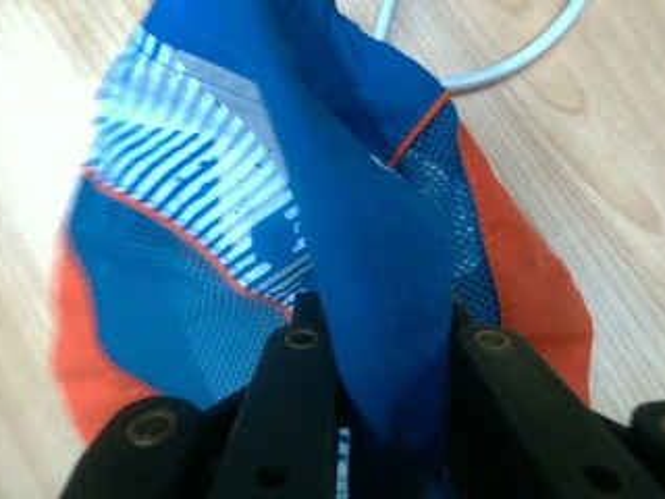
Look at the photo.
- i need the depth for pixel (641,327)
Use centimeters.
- It's roughly 16.5 centimeters from the lens.
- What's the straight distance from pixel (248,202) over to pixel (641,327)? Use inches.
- Somewhere around 5.8 inches.
